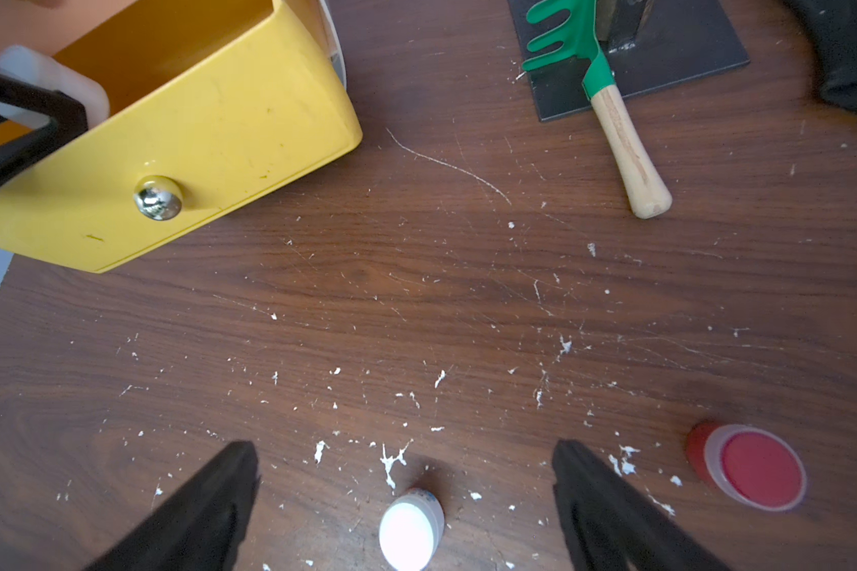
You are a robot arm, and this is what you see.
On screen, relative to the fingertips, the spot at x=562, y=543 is lower.
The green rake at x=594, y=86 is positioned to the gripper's right.
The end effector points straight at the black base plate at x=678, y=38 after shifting 22.7 cm to the right and 11.8 cm up.
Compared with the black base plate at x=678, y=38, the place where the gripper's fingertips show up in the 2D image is lower.
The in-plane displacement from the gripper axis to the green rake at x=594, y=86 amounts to 14.8 cm to the right and 8.6 cm up.
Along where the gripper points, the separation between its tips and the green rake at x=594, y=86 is 21.5 cm.
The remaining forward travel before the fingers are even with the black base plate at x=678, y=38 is 25.6 cm.
